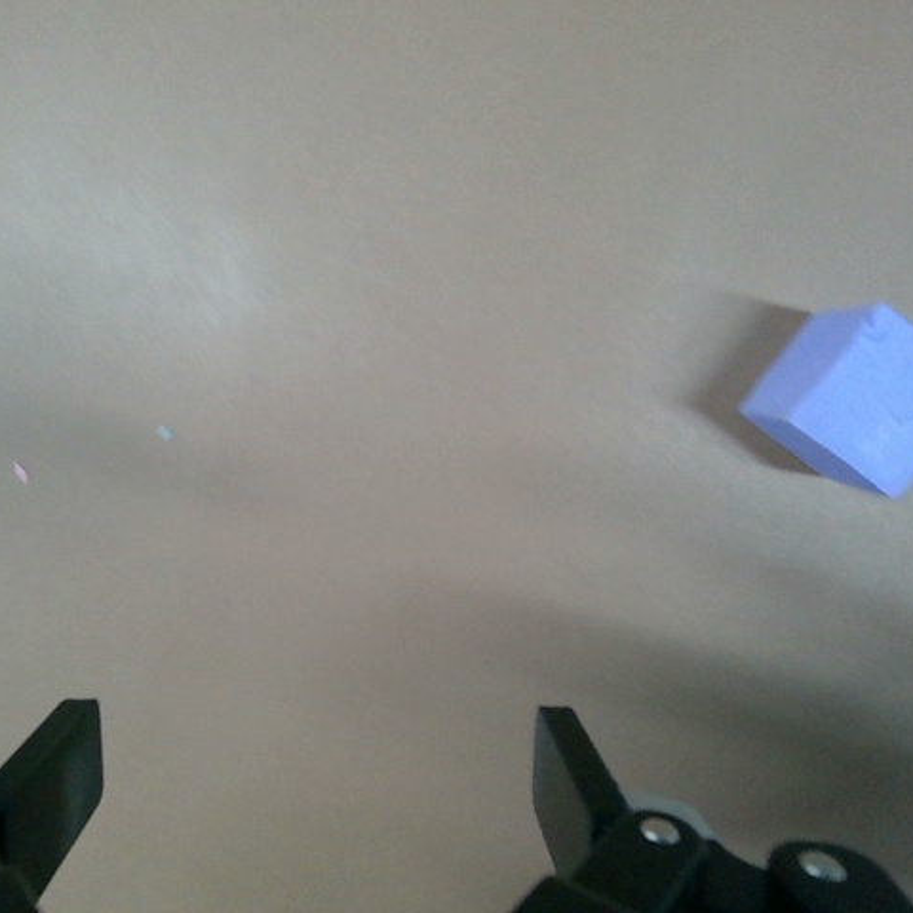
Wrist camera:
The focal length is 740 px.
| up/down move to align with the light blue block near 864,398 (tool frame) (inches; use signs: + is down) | -3 |
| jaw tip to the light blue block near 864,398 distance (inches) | 11 |
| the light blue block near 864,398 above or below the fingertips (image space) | above |
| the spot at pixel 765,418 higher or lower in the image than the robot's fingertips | higher |
